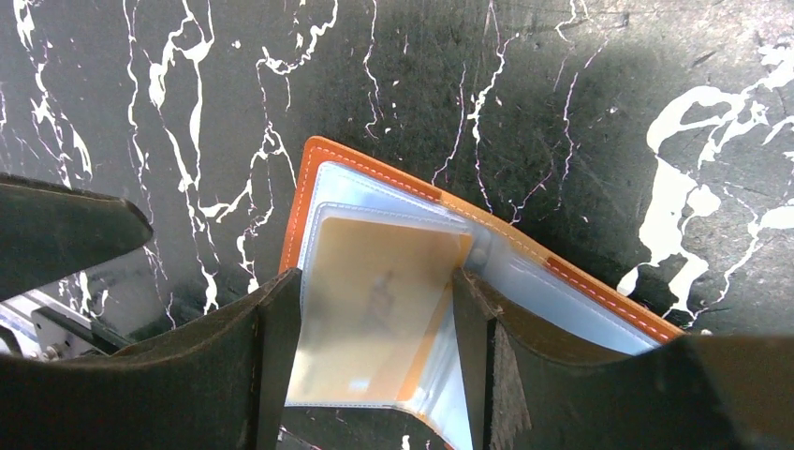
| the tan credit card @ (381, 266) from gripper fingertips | 12 millimetres |
